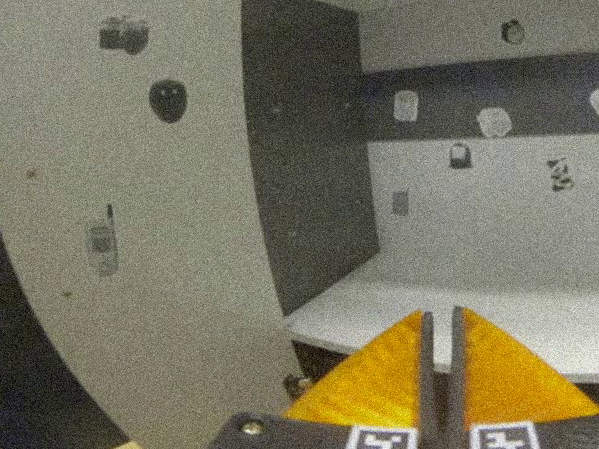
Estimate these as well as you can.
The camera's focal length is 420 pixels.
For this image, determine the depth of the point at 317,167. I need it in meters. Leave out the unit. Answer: 0.554
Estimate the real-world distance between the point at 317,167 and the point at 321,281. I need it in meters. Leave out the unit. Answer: 0.181
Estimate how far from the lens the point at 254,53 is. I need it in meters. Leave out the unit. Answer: 0.438
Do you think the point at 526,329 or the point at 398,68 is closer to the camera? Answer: point at 526,329
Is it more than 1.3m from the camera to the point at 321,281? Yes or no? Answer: no
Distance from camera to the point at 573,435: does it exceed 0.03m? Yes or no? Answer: yes
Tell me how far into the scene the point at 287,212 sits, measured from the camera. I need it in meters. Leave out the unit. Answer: 0.518
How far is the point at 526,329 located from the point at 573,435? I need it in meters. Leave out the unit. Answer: 0.376
